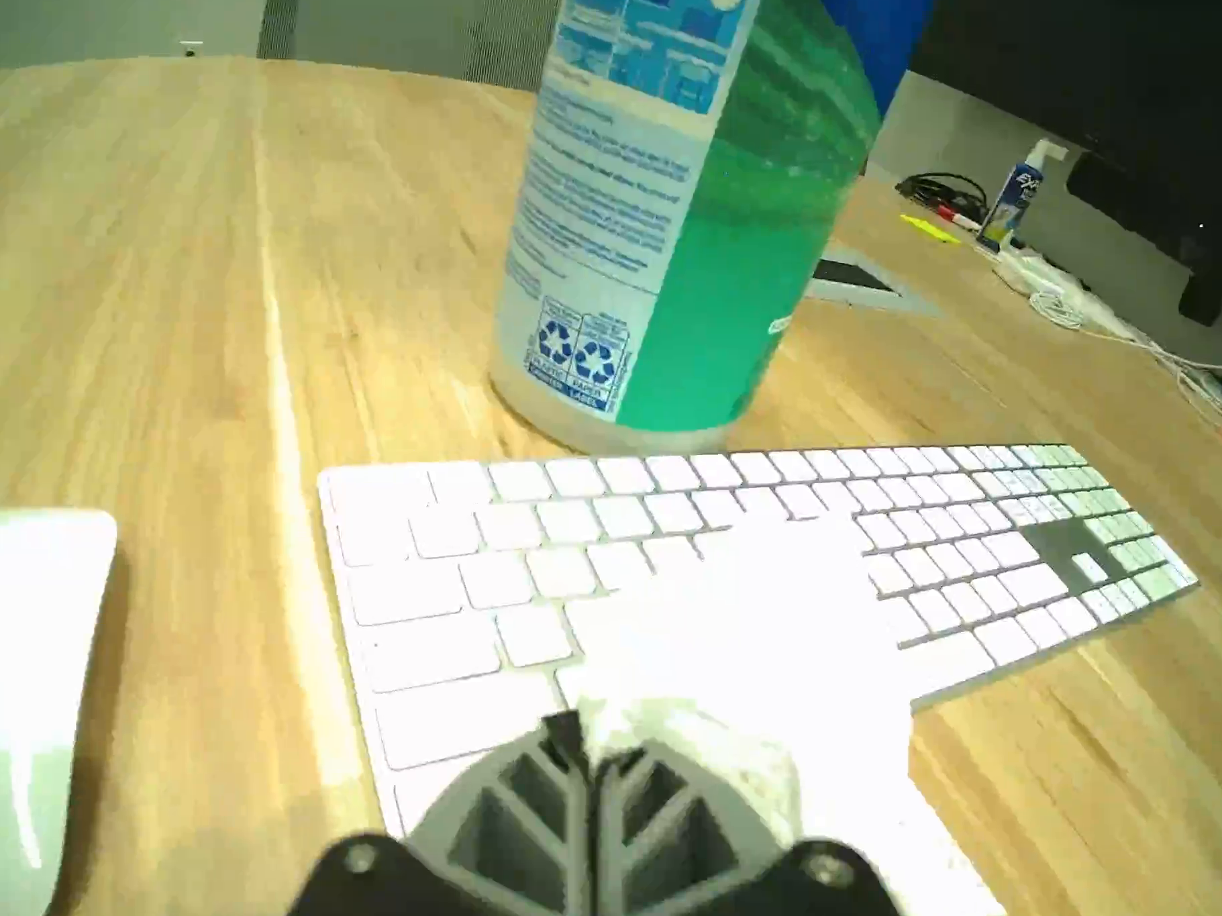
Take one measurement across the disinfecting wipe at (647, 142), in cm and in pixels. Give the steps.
Physical size ≈ 9.9 cm
Opposite edges: (534, 118), (850, 187)
Size in pixels = √((850 − 534)² + (187 − 118)²) = 323 px
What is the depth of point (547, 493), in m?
0.201
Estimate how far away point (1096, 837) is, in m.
0.173
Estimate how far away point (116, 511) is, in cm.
16.5
